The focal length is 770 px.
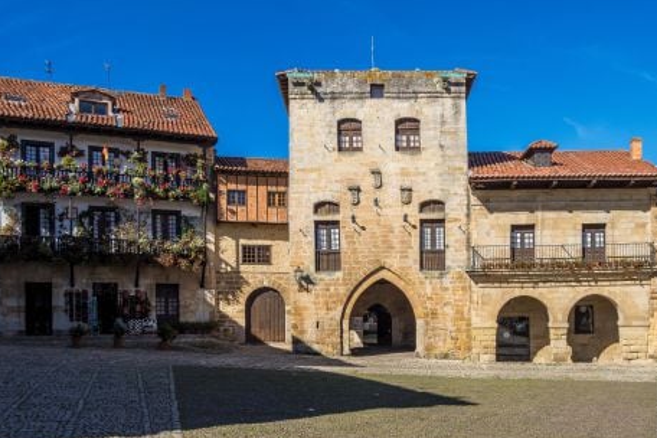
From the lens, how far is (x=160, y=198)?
34.5 m

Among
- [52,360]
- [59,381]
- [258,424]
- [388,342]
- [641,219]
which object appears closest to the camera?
[258,424]

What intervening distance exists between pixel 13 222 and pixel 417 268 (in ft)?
55.2

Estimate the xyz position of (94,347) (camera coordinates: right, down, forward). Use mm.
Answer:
(-8849, 4892, 29760)

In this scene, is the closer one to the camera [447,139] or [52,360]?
[52,360]

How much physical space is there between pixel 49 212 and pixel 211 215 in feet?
22.2

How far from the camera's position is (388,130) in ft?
110

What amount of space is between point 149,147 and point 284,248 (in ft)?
24.9

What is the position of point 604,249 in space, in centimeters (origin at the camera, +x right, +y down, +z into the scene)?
(1177, 132, 3216)

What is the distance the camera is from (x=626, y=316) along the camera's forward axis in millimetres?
31148

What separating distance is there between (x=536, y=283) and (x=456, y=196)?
16.4ft

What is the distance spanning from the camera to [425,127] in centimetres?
3328

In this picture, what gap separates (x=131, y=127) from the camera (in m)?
34.2

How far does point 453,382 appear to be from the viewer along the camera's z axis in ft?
76.4

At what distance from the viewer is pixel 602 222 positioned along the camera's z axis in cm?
3224

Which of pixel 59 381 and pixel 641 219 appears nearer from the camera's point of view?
pixel 59 381

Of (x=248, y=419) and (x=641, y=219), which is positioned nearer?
(x=248, y=419)

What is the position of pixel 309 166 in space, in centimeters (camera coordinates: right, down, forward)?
(-83, -228, 3356)

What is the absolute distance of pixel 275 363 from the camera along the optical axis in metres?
26.8

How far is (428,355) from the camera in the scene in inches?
1275

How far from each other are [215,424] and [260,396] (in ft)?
12.8

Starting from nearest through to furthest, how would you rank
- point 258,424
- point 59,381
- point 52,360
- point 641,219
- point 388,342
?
point 258,424, point 59,381, point 52,360, point 641,219, point 388,342

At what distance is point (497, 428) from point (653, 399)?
7362mm
